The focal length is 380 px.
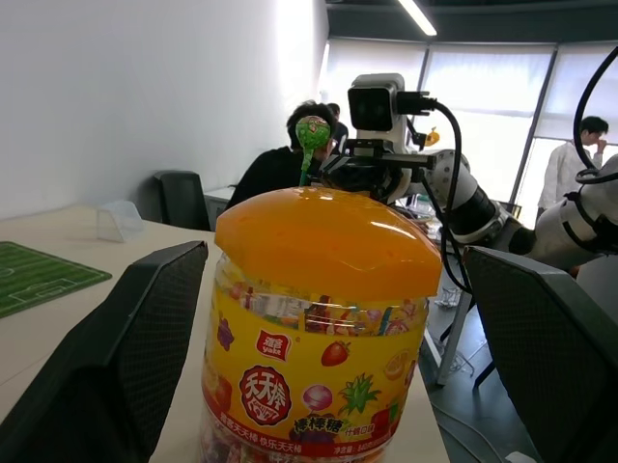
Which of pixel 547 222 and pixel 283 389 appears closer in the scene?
pixel 283 389

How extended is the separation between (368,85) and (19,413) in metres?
0.346

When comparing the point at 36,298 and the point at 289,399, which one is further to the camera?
the point at 36,298

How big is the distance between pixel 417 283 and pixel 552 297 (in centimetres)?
11.4

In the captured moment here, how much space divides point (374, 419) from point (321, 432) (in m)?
0.029

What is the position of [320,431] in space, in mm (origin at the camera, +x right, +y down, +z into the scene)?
(6, 96, 183)

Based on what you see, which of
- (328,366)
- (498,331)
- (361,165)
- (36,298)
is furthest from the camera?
(36,298)

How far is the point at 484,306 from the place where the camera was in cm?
9.1

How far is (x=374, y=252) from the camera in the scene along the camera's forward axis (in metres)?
0.175

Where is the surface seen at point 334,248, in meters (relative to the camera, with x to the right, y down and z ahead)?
(0.012, 0.007, 0.177)

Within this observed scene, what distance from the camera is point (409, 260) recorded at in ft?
0.585

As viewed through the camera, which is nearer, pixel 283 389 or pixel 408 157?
pixel 283 389

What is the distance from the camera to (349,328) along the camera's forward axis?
17.7 cm

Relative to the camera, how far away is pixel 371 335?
17.9 centimetres

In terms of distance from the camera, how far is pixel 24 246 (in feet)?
1.992

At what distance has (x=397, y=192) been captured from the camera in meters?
0.349

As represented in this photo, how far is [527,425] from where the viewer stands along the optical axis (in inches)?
2.84

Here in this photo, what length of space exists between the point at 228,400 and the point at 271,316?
5.6 centimetres

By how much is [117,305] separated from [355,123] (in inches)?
13.18

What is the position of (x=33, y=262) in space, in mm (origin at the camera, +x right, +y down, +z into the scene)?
(-404, 44, 556)

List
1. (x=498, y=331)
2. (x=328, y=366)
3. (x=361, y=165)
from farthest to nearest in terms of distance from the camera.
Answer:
(x=361, y=165) > (x=328, y=366) > (x=498, y=331)

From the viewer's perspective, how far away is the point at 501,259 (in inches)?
3.38

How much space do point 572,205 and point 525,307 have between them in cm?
38.8
